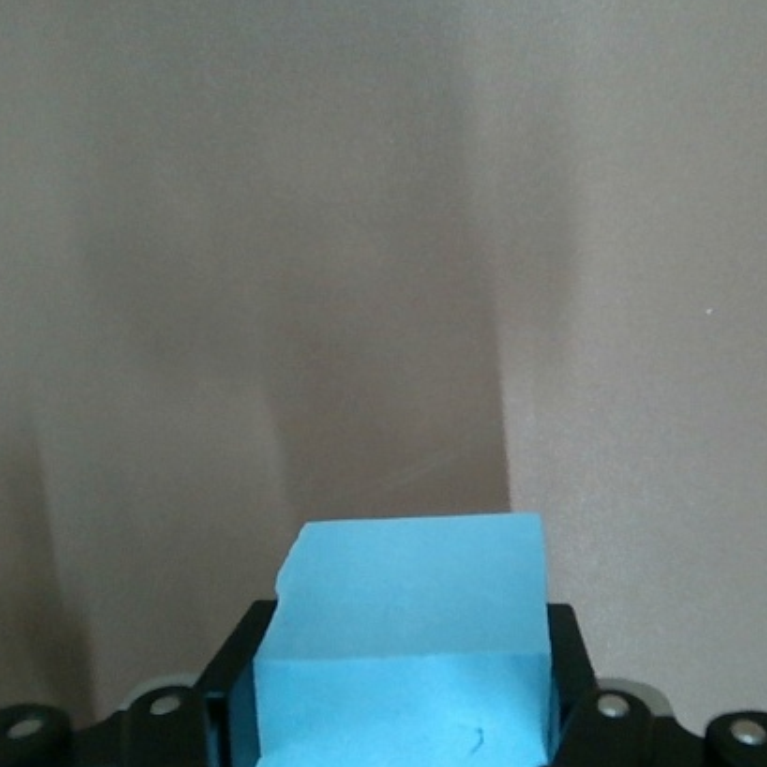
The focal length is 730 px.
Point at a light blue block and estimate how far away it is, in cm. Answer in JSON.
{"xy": [402, 664], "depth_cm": 12.8}
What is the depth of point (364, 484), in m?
0.23
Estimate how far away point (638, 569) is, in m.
0.24
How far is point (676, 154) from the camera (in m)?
0.21
